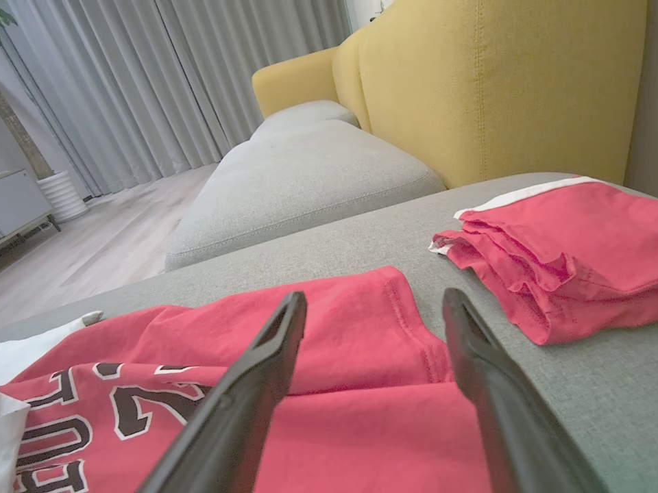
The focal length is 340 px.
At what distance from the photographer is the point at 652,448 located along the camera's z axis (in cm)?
11.9

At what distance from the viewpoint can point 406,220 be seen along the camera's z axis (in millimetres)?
380

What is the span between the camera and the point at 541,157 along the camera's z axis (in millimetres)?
535

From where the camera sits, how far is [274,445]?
0.542 ft

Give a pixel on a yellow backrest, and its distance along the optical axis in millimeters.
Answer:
(500, 90), 499 millimeters

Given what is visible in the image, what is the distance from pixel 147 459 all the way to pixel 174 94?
3.833m

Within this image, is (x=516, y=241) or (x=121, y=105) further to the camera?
(x=121, y=105)

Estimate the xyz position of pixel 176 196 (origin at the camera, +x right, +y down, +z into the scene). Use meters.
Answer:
(-1.129, -0.365, 2.692)

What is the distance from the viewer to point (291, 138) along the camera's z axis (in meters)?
1.211

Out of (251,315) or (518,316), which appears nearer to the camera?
(518,316)

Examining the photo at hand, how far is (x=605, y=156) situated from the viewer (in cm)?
53.9

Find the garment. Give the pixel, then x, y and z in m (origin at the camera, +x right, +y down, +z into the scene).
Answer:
(314, 357), at (-0.008, 0.061, 0.182)

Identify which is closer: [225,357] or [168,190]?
[225,357]

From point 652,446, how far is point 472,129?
52.2 centimetres

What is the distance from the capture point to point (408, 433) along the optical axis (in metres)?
0.144

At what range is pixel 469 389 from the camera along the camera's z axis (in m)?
0.076

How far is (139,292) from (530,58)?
609 millimetres

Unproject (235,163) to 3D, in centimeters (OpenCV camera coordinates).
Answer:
(-28.1, -25.2, 108.9)

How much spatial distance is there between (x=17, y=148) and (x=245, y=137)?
181.0 centimetres
